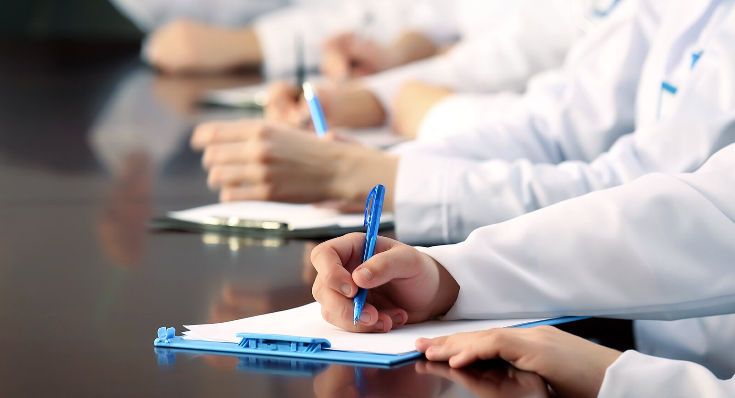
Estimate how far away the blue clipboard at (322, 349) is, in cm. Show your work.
Edge pixels: (158, 330), (582, 319)
True size ≈ 37.2 cm
Size in pixels = √((582 - 158)² + (330 - 319)²) = 424 px
Focal length ≈ 1780 px
Distance = focal length × true size / size in pixels = 1780 × 37.2 / 424 = 156.2 cm
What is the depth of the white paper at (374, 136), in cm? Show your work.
Edge pixels: (335, 130), (405, 140)
True size ≈ 13.1 cm
Size in pixels = √((405 - 335)² + (140 - 130)²) = 71 px
Distance = focal length × true size / size in pixels = 1780 × 13.1 / 71 = 328.4 cm
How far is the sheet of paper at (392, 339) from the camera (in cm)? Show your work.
Edge pixels: (185, 333), (546, 319)
True size ≈ 32.7 cm
Size in pixels = √((546 - 185)² + (333 - 319)²) = 361 px
Distance = focal length × true size / size in pixels = 1780 × 32.7 / 361 = 161.2 cm
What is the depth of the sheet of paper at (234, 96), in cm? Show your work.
Edge pixels: (200, 100), (268, 91)
True size ≈ 15.8 cm
Size in pixels = √((268 - 200)² + (100 - 91)²) = 69 px
Distance = focal length × true size / size in pixels = 1780 × 15.8 / 69 = 407.6 cm
